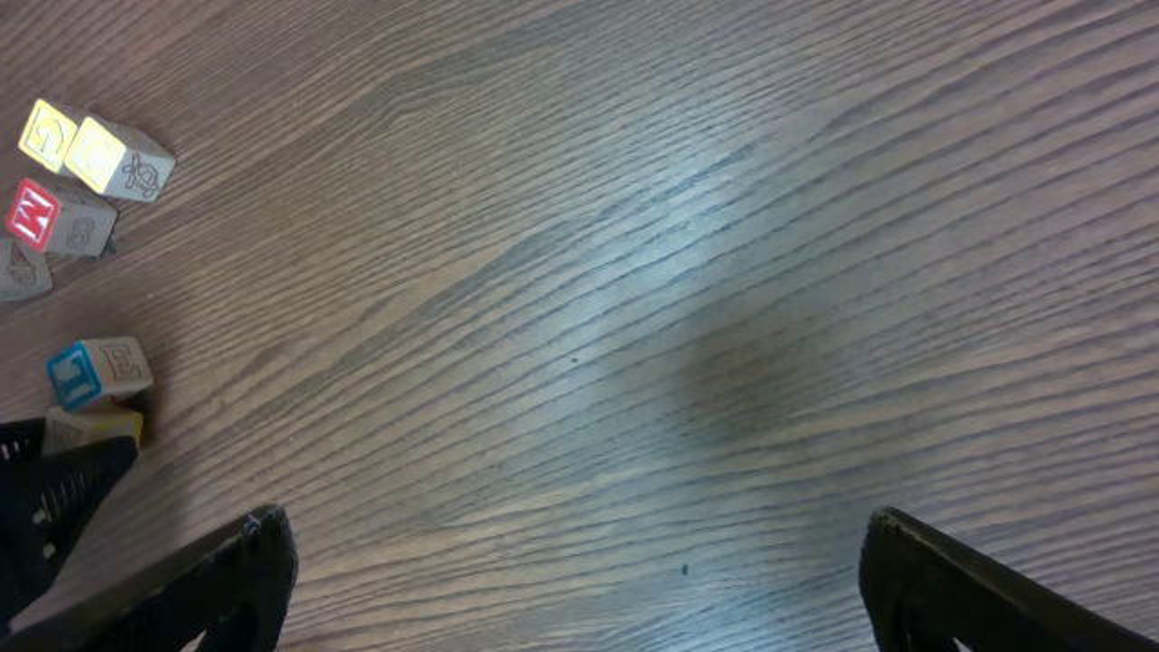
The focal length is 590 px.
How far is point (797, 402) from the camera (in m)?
0.261
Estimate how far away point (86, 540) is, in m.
0.354
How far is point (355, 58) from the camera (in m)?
0.298
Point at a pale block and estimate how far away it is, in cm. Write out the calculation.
Position in the image: (62, 218)
Edges: (58, 252), (65, 182)
Size in pixels = √((65 − 58)² + (252 − 182)²) = 70 px
True size ≈ 4.0 cm
Distance = focal length × true size ÷ size in pixels = 590 × 4.0 ÷ 70 = 33.7 cm
